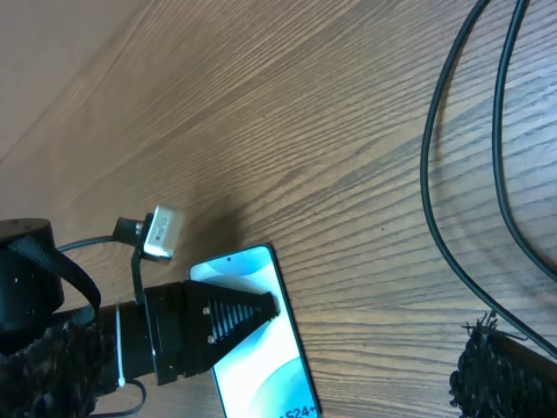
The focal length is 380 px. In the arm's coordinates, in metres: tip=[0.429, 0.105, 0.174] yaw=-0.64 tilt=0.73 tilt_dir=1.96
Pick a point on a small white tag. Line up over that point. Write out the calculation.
Small white tag: at (159, 233)
Going straight down, the gripper lands at: (461, 245)
Gap right in the image ≈ -0.203 m
Gap up in the image ≈ -0.003 m
Image right, in the arm's axes = (cos(yaw), sin(yaw)) = (cos(-0.64), sin(-0.64)) = (0.802, -0.597)
Image up, in the arm's axes = (-sin(yaw), cos(yaw)) = (0.597, 0.802)
Move = gap right × image right + gap up × image up = -0.203 × (0.802, -0.597) + (-0.003) × (0.597, 0.802) = (-0.165, 0.119) m
Goal = tip + move = (0.429, 0.105) + (-0.165, 0.119) = (0.264, 0.224) m
Length of the move = √((-0.165)² + 0.119²) = 0.203 m
Lined up already (within 0.02 m)? 0.203 ≥ 0.02, so no
